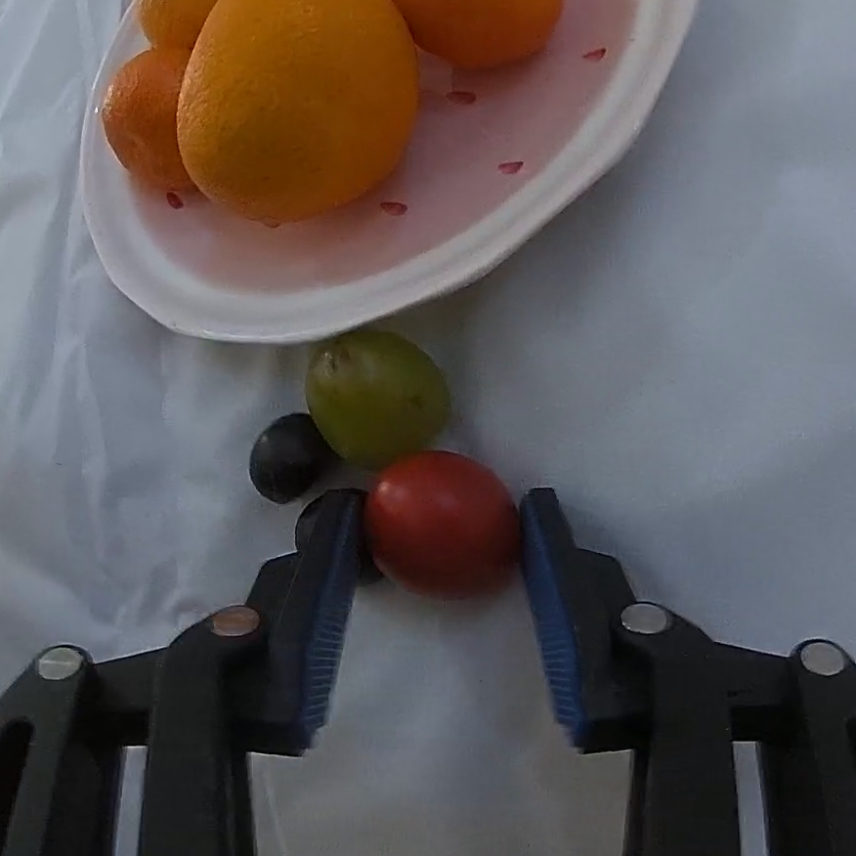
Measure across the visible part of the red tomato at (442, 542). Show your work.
Physical size ≈ 2.9 cm
Edge pixels: (442, 451), (442, 597)
Size in pixels = 597 − 451 = 146 px
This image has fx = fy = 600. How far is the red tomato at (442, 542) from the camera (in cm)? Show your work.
Depth = focal length × physical size ÷ size in pixels = 600 × 2.9 ÷ 146 = 11.9 cm
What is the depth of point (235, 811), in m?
0.05
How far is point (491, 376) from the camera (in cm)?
13.0
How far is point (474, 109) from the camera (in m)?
0.14
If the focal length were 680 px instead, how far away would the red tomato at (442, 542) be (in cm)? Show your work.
Depth = focal length × physical size ÷ size in pixels = 680 × 2.9 ÷ 146 = 13.5 cm
